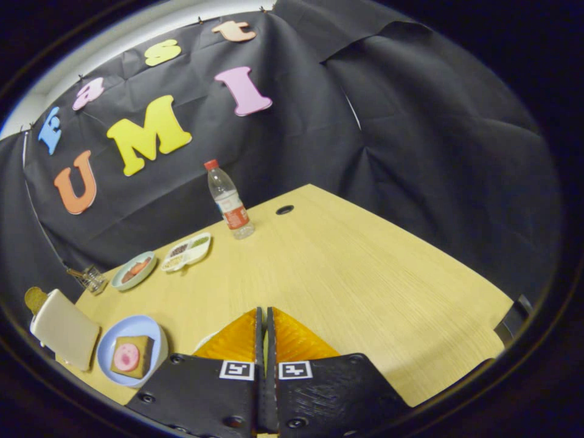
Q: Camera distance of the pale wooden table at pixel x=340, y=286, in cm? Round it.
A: 25 cm
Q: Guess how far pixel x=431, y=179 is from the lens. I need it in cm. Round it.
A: 55 cm
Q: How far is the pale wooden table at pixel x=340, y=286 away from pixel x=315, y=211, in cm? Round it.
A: 29 cm
